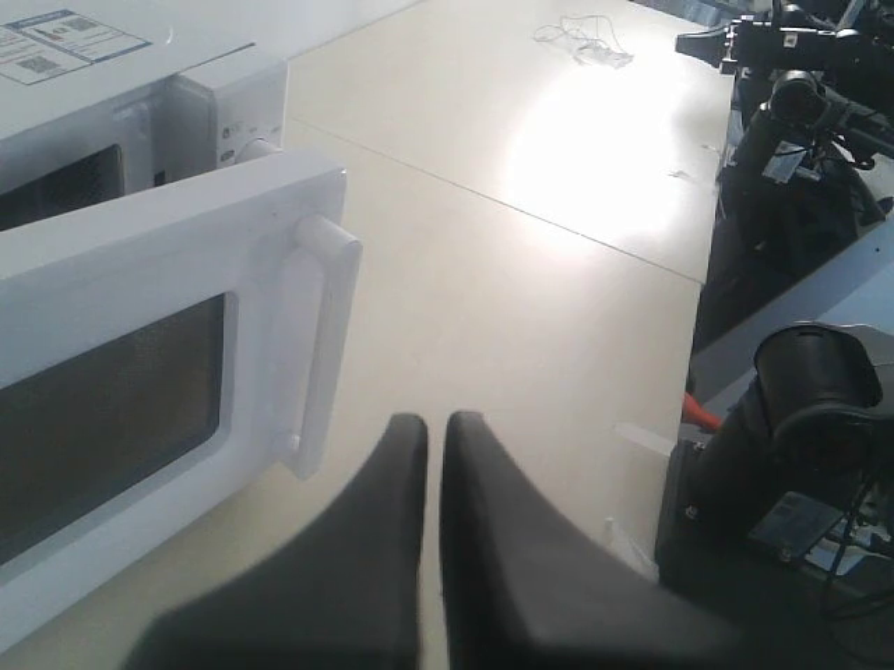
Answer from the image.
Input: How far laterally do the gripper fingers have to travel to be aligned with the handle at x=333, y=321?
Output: 64 mm left
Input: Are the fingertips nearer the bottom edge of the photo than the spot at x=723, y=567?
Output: no
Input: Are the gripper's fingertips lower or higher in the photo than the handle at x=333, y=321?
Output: lower
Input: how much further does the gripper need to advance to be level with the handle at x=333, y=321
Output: 254 mm
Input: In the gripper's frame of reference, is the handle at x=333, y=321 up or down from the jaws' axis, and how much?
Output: 72 mm down
